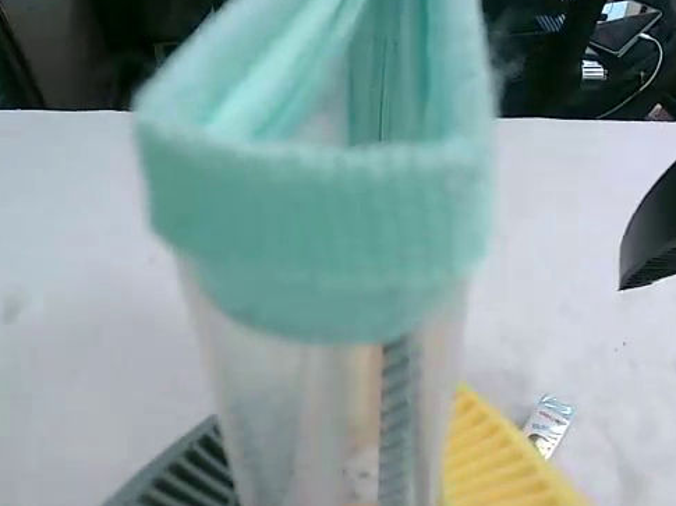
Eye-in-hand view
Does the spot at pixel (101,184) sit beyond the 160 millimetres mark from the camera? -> yes
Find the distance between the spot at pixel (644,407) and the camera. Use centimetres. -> approximately 29.7 centimetres
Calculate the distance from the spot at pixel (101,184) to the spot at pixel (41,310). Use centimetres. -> approximately 10.9 centimetres
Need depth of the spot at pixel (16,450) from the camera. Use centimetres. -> approximately 25.9 centimetres
